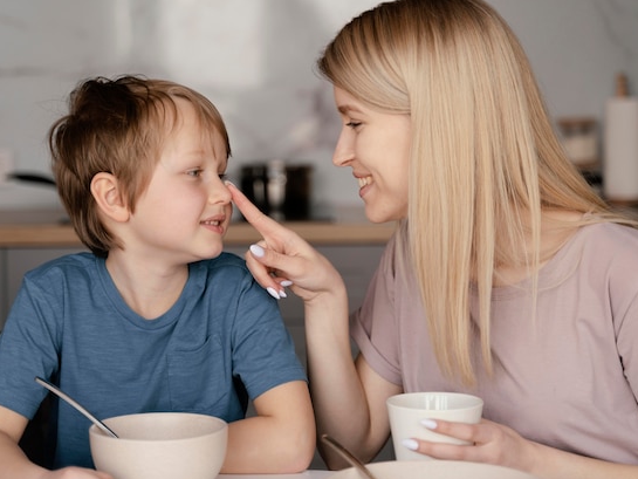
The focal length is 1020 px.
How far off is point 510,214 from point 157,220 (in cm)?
47

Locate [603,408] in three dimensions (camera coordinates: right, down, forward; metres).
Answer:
(0.35, 0.21, 1.26)

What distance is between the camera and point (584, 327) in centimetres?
126

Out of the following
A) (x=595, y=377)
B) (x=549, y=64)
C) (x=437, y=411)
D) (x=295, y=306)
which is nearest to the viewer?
(x=437, y=411)

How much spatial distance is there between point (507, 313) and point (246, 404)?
0.40 meters

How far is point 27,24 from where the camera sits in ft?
10.5

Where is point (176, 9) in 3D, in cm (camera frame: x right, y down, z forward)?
(-45, -72, 320)

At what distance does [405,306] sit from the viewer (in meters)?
1.44

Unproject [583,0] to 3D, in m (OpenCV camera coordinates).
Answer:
(0.84, -0.76, 3.25)

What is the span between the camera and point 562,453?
45.9 inches

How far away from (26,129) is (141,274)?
1.96m

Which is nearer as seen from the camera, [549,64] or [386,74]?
[386,74]

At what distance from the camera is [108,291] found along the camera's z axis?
4.50 feet

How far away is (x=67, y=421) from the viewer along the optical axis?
1.32 metres

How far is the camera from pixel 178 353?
4.46ft

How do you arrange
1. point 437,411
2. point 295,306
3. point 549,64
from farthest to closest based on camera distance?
point 549,64 > point 295,306 > point 437,411

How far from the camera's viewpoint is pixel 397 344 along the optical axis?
1443 mm

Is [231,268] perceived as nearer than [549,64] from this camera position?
Yes

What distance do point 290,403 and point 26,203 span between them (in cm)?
218

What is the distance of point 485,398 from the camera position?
1.32 meters

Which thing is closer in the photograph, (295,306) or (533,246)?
(533,246)

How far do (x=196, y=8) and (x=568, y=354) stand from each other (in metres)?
2.24

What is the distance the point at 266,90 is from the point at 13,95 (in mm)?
797
